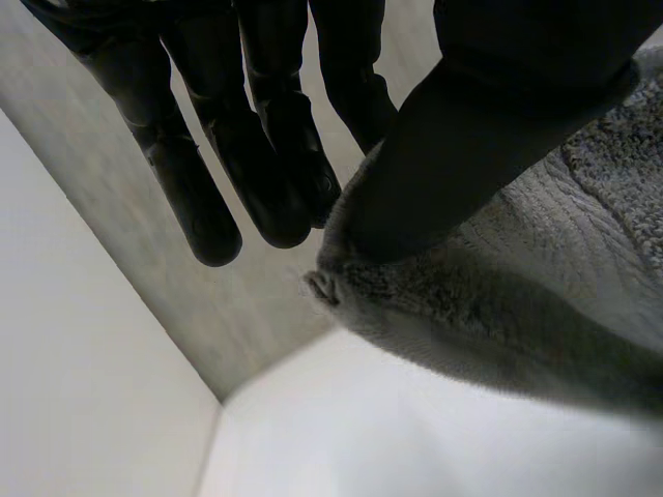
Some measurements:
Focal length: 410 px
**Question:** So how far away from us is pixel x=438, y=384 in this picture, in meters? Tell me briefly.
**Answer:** Relative to the camera, pixel x=438, y=384 sits at a depth of 0.455 meters.

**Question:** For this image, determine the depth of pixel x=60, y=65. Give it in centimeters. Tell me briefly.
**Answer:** Looking through the camera, pixel x=60, y=65 is about 63.0 centimeters away.

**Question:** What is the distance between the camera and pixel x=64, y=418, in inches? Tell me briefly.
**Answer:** Measured from the camera, pixel x=64, y=418 is 17.0 inches away.

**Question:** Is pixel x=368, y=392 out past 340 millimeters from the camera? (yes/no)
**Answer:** yes

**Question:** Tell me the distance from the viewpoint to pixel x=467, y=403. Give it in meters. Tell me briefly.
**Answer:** In camera coordinates, pixel x=467, y=403 has a depth of 0.405 meters.

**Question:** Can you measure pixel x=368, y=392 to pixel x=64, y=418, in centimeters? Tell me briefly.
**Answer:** Between pixel x=368, y=392 and pixel x=64, y=418, the distance is 34.4 centimeters.

